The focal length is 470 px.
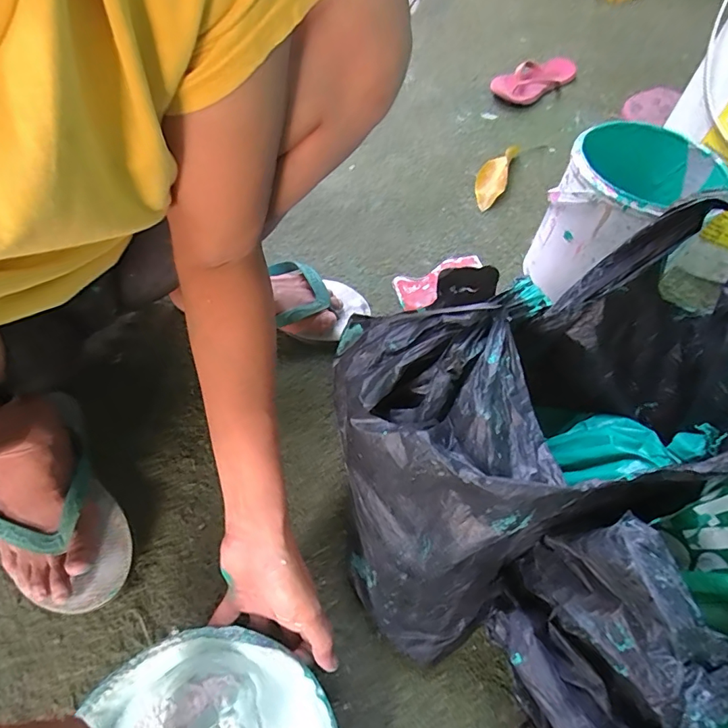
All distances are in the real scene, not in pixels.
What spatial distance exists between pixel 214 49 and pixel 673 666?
37.3cm

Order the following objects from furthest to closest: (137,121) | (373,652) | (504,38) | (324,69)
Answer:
1. (504,38)
2. (373,652)
3. (324,69)
4. (137,121)

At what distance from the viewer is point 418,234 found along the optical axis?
74.6 cm

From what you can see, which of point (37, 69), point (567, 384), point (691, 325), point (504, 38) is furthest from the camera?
point (504, 38)

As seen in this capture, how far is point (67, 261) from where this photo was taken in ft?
0.88

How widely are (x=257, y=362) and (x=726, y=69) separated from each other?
67.5 centimetres

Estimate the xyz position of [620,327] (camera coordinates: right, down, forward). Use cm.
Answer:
(21.7, -3.1, 39.9)

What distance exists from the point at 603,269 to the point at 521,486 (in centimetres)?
19.1

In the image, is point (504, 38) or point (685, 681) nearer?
point (685, 681)

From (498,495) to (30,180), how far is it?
0.27 m

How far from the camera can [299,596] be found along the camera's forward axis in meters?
0.33

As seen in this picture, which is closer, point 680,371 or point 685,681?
point 685,681

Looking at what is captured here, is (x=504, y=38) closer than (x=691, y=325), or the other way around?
(x=691, y=325)

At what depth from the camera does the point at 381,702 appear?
0.41 metres

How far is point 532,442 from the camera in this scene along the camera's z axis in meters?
0.30

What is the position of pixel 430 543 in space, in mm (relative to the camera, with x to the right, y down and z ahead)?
(45, 120, 316)

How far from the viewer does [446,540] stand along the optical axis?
0.31 metres

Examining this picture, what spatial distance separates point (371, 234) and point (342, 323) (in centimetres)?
20.2

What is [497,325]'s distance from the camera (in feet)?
1.04

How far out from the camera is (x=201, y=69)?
9.01 inches

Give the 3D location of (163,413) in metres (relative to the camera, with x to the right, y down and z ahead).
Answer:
(-0.244, 0.061, 0.576)

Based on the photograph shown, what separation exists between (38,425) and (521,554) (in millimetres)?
456

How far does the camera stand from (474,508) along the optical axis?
0.29 meters
